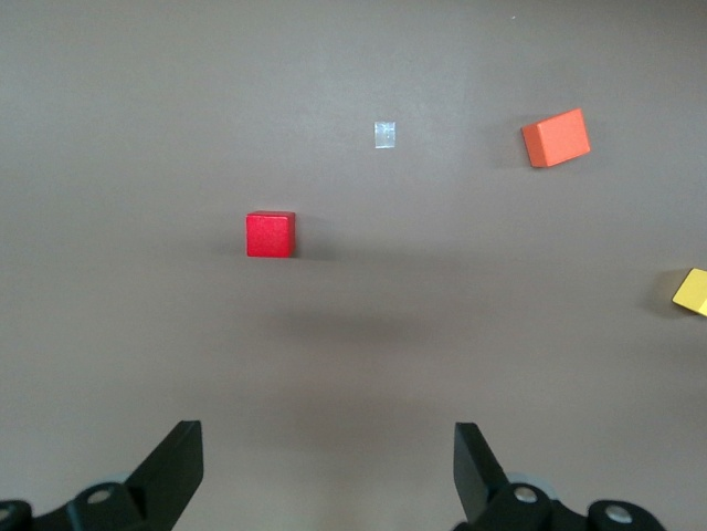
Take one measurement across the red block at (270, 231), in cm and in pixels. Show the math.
True span: about 5.3 cm
Edge pixels: (270, 211), (270, 257)
Span in pixels = 257 - 211 = 46 px
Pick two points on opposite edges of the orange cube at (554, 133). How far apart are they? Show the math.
True span: about 5.1 cm
Edge pixels: (549, 118), (564, 162)
Span in pixels = sqrt((564 - 549)^2 + (162 - 118)^2) = 46 px
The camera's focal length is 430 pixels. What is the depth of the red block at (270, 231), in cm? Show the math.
Depth = focal length * true span / span in pixels = 430 * 5.3 / 46 = 49.5 cm
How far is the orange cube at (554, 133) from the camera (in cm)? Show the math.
Depth = focal length * true span / span in pixels = 430 * 5.1 / 46 = 47.7 cm
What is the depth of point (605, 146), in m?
0.517
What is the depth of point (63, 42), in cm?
49.8
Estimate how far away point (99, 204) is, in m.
0.541
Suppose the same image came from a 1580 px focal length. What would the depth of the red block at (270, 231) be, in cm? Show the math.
Depth = focal length * true span / span in pixels = 1580 * 5.3 / 46 = 182.0 cm
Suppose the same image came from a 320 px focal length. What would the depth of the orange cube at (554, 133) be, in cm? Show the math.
Depth = focal length * true span / span in pixels = 320 * 5.1 / 46 = 35.5 cm
